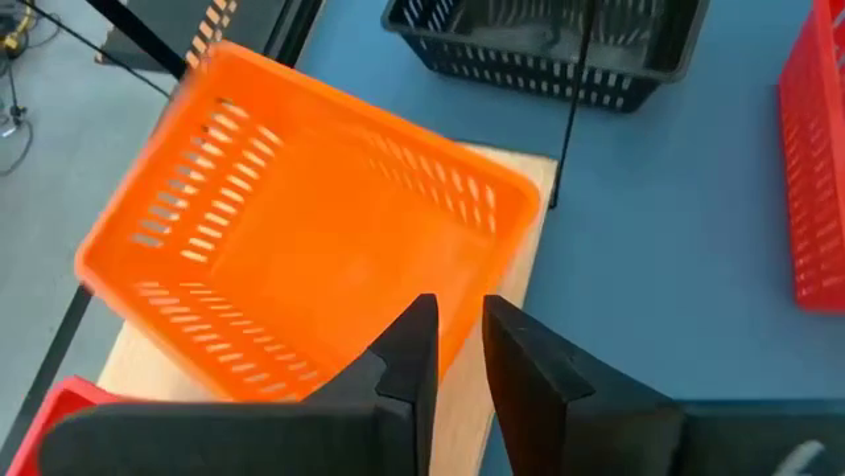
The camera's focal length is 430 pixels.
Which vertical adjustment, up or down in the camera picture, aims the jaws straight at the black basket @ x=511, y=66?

Up.

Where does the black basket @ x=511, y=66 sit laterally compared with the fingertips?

Right 3.6 cm.

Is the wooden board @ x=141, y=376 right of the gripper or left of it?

Left.

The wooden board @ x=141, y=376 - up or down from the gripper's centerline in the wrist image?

Down.

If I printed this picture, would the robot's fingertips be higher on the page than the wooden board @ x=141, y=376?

Yes.

